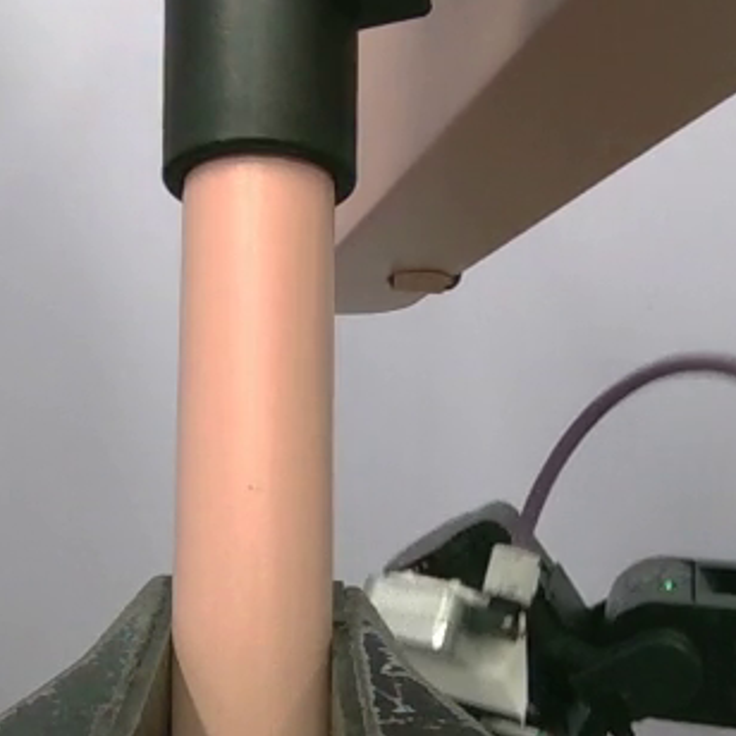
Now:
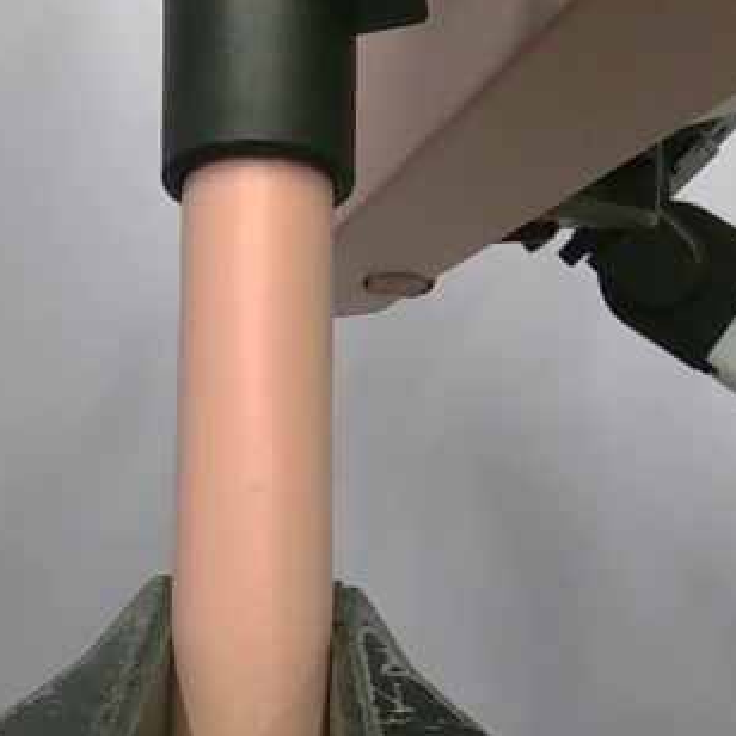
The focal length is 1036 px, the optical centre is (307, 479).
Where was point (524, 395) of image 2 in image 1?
[479, 379]
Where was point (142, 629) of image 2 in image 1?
on the gripper
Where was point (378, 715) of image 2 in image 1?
on the gripper
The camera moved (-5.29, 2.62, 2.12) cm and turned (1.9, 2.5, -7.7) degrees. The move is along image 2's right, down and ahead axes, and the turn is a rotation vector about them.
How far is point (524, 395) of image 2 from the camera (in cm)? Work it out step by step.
Same point in image 1: (479, 379)
Lens distortion: small
Without the rotation = (479, 379) rotated by (-1.9, -2.5, 7.7) degrees = (442, 435)
Parallax in x = 442 − 524 = -82 px
Pixels from centre = 442 − 307 = 135 px
Depth = (focal length × move right − pixels from centre × move ahead) / parallax = (1036 × (-5.29) − 135 × 2.12) / (-82) = (-5480.44 − 286.2) / (-82) = -5766.64 / (-82) = 70.3 cm
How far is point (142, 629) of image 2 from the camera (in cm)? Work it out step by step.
Same point in image 1: it moves with the camera, so can't triangulate
Depth ≈ 11.8 cm
